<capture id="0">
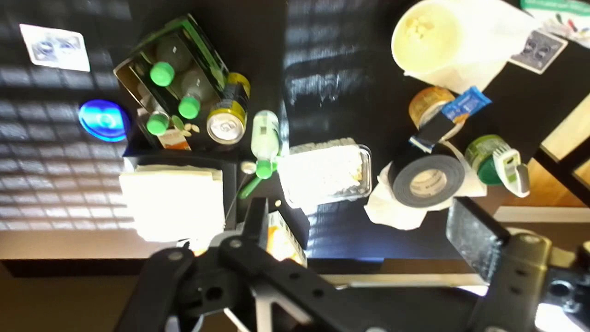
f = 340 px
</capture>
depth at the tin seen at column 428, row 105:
0.61 m.
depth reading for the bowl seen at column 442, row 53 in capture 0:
0.56 m.
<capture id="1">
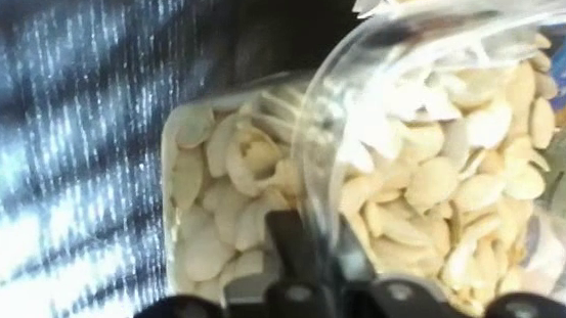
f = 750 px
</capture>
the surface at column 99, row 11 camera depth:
0.31 m.
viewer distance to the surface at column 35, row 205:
0.35 m.
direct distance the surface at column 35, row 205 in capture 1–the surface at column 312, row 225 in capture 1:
0.23 m.
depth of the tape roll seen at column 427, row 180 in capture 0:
0.74 m.
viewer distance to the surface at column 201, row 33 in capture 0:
0.53 m.
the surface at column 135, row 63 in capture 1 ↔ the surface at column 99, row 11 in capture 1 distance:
0.03 m.
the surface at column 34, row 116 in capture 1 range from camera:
0.32 m.
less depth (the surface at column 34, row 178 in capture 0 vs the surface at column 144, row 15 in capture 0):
The surface at column 144, row 15 in capture 0.
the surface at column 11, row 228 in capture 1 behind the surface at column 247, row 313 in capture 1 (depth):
0.22 m.
